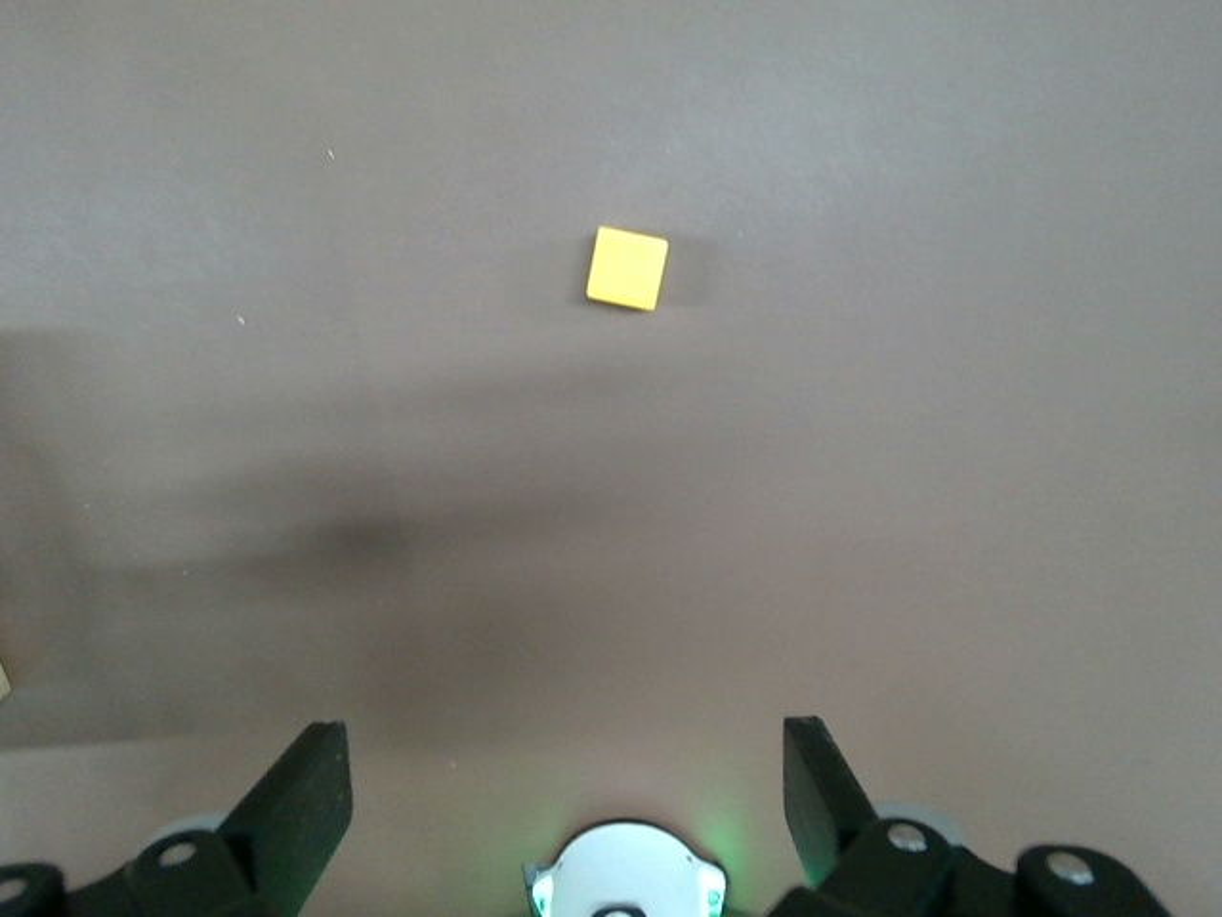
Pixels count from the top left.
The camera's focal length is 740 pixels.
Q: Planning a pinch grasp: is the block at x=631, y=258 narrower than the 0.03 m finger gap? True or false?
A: false
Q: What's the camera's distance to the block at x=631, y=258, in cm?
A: That's 52.5 cm.
